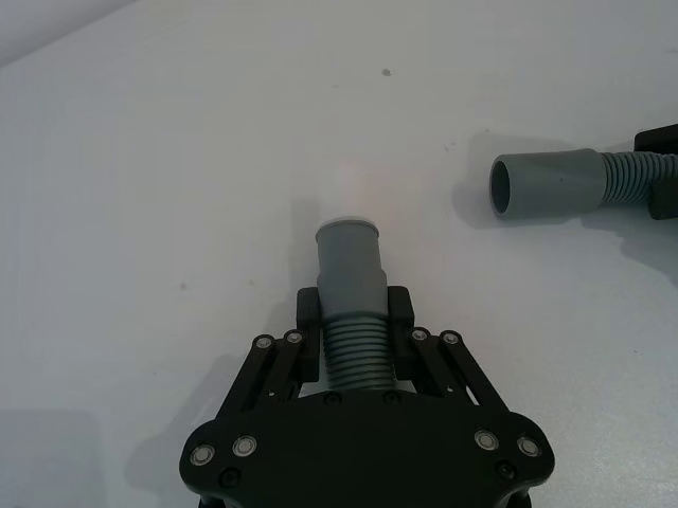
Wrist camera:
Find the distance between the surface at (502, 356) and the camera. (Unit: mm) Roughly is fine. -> 147 millimetres
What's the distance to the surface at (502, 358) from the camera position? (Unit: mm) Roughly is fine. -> 146 millimetres
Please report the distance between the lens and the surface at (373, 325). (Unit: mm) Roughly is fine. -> 142 millimetres
